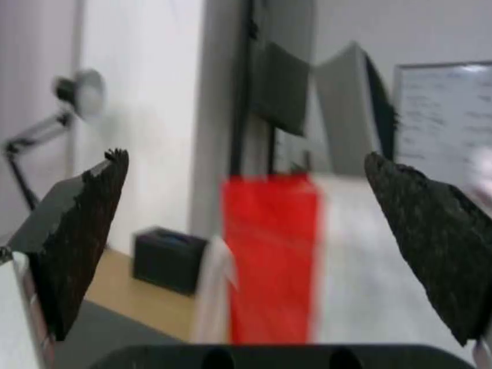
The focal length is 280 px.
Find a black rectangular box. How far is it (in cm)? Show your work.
Position in the image: (168, 256)
Edge pixels: (134, 250), (199, 267)
Size in the image = √((199 − 134)² + (267 − 250)²) = 67 px
Actual size ≈ 19.3 cm
Distance = focal length × actual size / size in the image = 280 × 19.3 / 67 = 80.7 cm
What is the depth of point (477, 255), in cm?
7.1
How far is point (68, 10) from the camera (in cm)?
110.0
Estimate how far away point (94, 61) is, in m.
1.073
